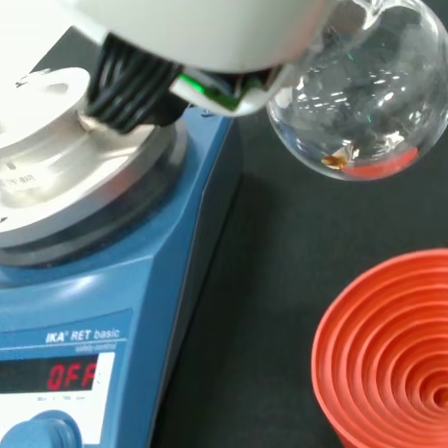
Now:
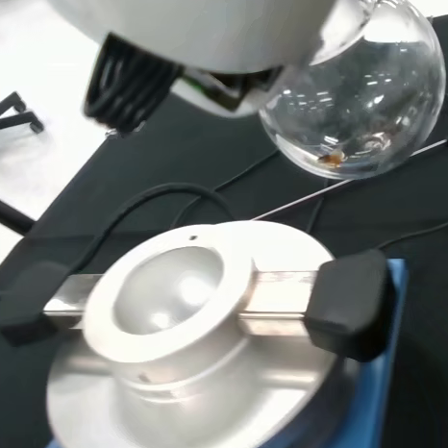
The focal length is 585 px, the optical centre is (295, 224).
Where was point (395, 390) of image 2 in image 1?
[233, 205]
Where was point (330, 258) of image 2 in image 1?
hidden
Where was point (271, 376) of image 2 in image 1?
[105, 155]
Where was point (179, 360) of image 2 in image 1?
[33, 145]
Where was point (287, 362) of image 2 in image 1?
[117, 147]
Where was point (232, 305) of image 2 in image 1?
[69, 105]
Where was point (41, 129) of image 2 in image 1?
out of view
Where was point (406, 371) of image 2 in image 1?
[242, 193]
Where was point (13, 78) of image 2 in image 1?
out of view
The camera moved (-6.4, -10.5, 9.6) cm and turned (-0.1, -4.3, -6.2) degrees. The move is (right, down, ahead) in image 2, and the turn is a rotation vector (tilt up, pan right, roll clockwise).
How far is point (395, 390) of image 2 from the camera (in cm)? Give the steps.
In image 1: (233, 205)
Lens distortion: small
With the camera's turn undone = (233, 205) rotated by (0.1, 4.3, 6.2) degrees = (279, 200)
Disparity in y = 200 - 390 = -190 px
Pixels from centre = 200 - 224 = -24 px
Depth = (focal length * move down - pixels from centre * move ahead) / disparity = (585 * (-10.5) - (-24) * 9.6) / (-190) = (-6142.5 - (-230.4)) / (-190) = -5912.1 / (-190) = 31.1 cm
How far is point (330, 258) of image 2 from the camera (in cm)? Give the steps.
In image 1: hidden, so can't triangulate
Estimated depth ~ 26.7 cm
